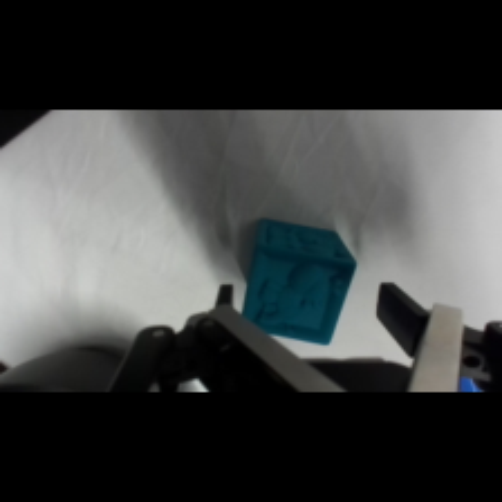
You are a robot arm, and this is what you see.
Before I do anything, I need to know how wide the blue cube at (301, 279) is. 0.051 m
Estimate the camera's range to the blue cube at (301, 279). 0.145 m
